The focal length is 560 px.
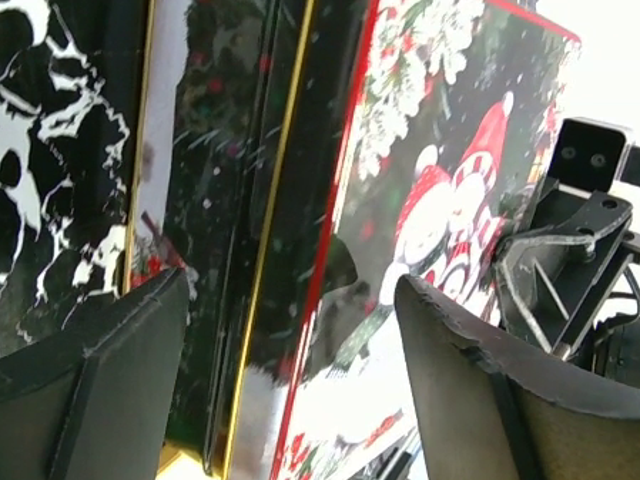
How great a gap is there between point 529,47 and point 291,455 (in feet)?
0.496

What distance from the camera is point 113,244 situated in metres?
0.172

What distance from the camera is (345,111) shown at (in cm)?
12.3

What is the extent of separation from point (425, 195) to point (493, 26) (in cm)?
5.3

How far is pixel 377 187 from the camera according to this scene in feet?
0.467

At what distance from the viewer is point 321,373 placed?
155 millimetres

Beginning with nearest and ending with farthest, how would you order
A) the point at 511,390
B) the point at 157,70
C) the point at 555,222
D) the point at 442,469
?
the point at 511,390 → the point at 442,469 → the point at 157,70 → the point at 555,222

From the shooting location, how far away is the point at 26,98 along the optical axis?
5.22 inches

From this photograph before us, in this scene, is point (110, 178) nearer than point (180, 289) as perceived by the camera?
No

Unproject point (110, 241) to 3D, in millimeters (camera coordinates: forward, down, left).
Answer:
(172, 0, 66)

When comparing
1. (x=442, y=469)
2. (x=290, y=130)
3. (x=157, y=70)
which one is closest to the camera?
(x=442, y=469)

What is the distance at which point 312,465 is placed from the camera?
17.3cm

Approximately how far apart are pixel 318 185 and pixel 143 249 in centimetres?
7.2

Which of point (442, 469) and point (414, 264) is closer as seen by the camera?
point (442, 469)

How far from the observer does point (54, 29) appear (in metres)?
0.133

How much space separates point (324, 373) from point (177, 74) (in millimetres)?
93

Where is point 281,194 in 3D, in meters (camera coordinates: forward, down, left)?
(0.136, -0.011, 0.010)

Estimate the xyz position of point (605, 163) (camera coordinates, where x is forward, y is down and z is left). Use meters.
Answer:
(0.338, -0.047, -0.172)

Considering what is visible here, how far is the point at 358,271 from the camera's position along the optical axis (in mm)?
151

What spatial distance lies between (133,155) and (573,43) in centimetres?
17.5

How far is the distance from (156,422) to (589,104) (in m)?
0.656

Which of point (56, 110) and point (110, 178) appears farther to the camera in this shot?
point (110, 178)

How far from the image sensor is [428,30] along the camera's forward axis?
134 mm
